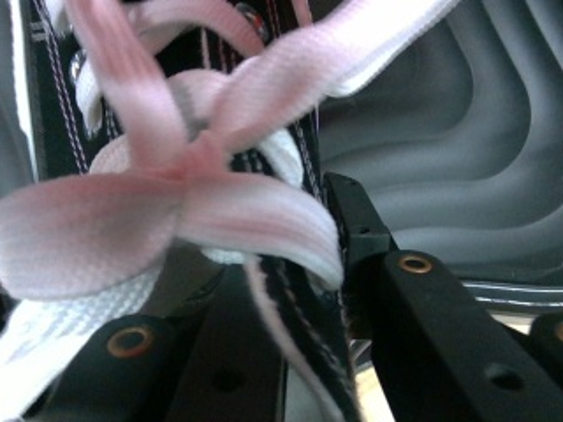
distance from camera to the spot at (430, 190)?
17.3 cm
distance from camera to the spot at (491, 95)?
17.5 cm
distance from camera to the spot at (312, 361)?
6.7 cm
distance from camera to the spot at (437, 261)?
7.8 cm
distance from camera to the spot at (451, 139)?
17.5 cm
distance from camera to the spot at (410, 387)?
6.4 cm
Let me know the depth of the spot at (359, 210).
9.2 cm
